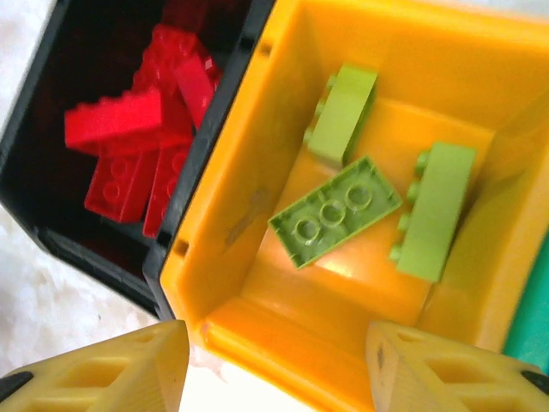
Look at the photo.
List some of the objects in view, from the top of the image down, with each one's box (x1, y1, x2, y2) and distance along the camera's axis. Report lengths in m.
yellow plastic bin: [160, 0, 549, 410], 0.139 m
black plastic bin: [0, 0, 274, 318], 0.189 m
red toy brick: [132, 24, 208, 96], 0.218 m
red toy brick: [175, 54, 220, 129], 0.197 m
green toy brick: [304, 65, 377, 168], 0.171 m
red toy brick: [65, 88, 193, 156], 0.174 m
green toy brick: [390, 142, 476, 282], 0.155 m
red toy brick: [143, 145, 190, 237], 0.208 m
red toy brick: [85, 151, 159, 223], 0.217 m
green toy brick: [268, 158, 402, 269], 0.176 m
green toy brick: [504, 233, 549, 374], 0.102 m

